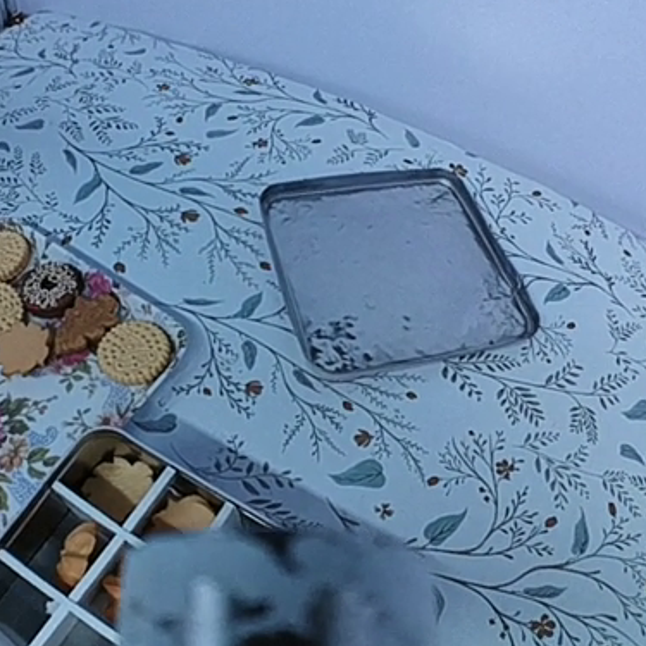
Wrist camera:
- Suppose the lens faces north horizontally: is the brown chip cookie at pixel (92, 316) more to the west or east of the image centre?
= west
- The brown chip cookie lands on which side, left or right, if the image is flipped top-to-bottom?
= left
